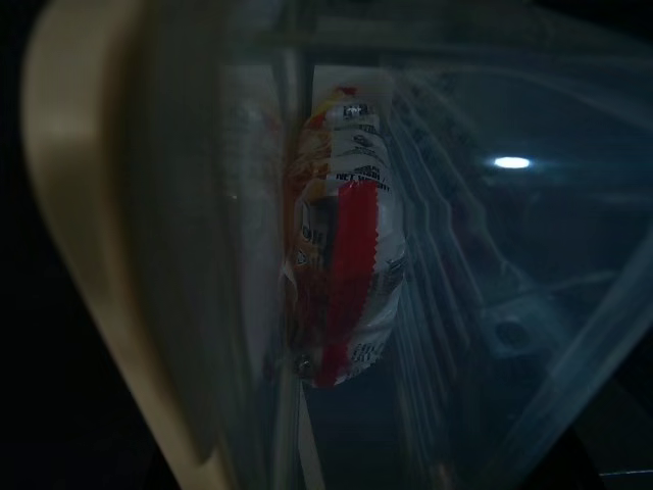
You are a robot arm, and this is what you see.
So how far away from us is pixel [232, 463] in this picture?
0.113 metres
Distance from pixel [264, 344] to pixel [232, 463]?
0.049 metres
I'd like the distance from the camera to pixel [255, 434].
0.125 metres
